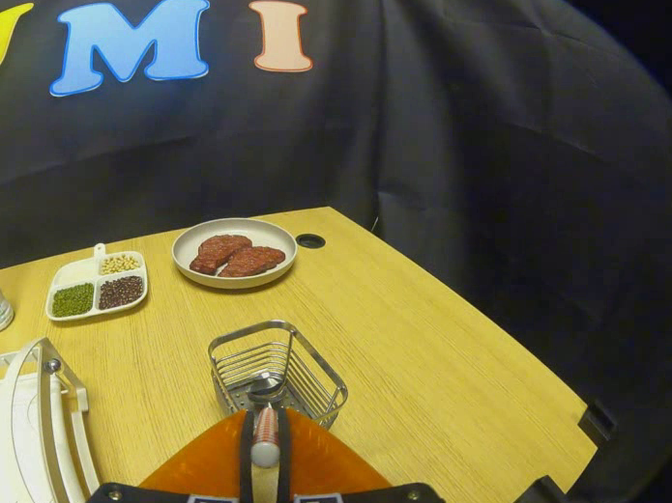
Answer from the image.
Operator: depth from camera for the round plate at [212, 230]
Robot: 0.516 m
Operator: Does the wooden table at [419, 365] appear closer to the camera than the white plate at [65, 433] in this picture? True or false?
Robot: false
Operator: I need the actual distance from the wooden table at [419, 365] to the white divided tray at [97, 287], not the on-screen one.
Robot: 0.423 m
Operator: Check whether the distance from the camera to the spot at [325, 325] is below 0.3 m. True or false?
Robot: false
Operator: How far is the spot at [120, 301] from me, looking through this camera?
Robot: 0.328 m
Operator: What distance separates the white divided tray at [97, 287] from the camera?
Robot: 0.337 m
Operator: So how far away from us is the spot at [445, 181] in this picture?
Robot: 0.862 m
